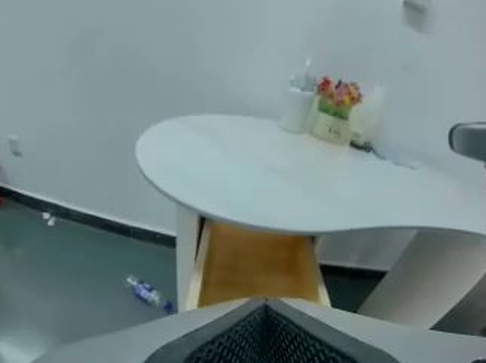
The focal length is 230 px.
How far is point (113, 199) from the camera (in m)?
1.022
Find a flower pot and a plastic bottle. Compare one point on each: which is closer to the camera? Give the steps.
Flower pot: pixel (329, 128), depth ≈ 68.6 cm
Plastic bottle: pixel (144, 291), depth ≈ 85.6 cm
Depths: 68.6 < 85.6
Closer: flower pot
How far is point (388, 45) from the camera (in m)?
0.671
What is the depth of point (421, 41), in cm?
65.0
